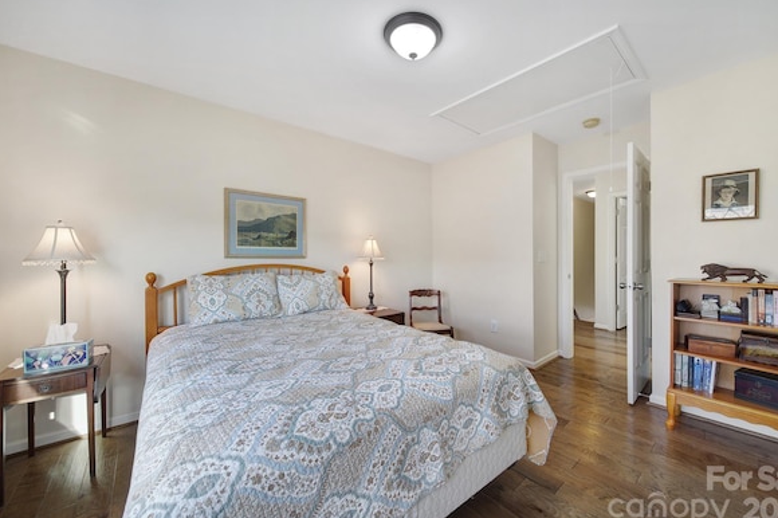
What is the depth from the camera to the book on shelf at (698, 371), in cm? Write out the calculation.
Opposite edges: (698, 358), (696, 389)
Actual size parallel to the image plane ≈ 22.9 cm
Size in the image = sqrt((698 - 696)^2 + (389 - 358)^2) = 31 px
Focal length ≈ 320 px
Distance = focal length * actual size / size in the image = 320 * 22.9 / 31 = 236.4 cm
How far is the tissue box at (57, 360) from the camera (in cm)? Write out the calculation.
Opposite edges: (22, 362), (92, 353)
Actual size parallel to the image plane ≈ 38.3 cm
Size in the image = sqrt((92 - 22)^2 + (362 - 353)^2) = 71 px
Distance = focal length * actual size / size in the image = 320 * 38.3 / 71 = 172.6 cm
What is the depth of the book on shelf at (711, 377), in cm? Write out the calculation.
Opposite edges: (711, 360), (709, 395)
Actual size parallel to the image plane ≈ 24.5 cm
Size in the image = sqrt((711 - 709)^2 + (395 - 360)^2) = 35 px
Distance = focal length * actual size / size in the image = 320 * 24.5 / 35 = 224.0 cm
